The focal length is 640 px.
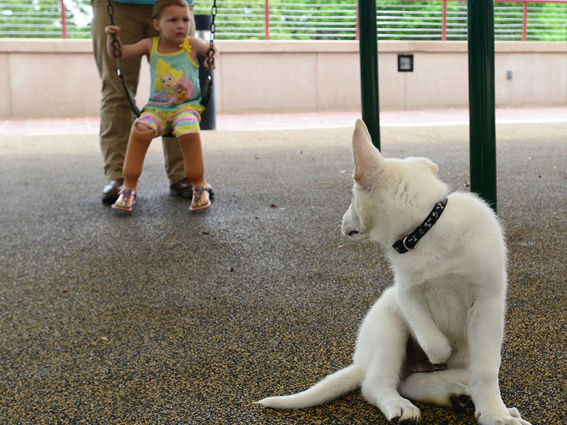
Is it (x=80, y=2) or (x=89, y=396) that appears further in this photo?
(x=80, y=2)

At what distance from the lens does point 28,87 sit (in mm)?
11688

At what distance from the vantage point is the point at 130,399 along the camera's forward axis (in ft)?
5.86

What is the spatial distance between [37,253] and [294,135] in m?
5.44

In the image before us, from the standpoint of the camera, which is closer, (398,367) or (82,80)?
(398,367)

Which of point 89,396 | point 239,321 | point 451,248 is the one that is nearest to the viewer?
point 451,248

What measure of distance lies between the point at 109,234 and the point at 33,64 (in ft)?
30.4

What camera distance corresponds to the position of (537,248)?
9.89ft

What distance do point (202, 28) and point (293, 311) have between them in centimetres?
711

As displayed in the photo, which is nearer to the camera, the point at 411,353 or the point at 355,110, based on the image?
the point at 411,353

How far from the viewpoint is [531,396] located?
1.68m

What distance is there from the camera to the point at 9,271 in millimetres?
3012

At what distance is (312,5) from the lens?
13.5 metres

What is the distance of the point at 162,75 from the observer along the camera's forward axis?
4.00 m

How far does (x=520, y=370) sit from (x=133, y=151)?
287cm

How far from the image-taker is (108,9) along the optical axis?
368cm

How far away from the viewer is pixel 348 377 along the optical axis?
5.52ft

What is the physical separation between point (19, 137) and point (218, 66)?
4704mm

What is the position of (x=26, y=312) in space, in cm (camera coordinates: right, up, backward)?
(-99, -38, -247)

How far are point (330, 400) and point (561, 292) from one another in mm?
1192

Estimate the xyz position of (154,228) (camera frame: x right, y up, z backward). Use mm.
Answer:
(-748, -91, -3736)

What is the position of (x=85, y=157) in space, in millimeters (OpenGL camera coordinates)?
(-2069, 575, -6734)

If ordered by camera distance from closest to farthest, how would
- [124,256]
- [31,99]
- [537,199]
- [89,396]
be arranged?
[89,396]
[124,256]
[537,199]
[31,99]
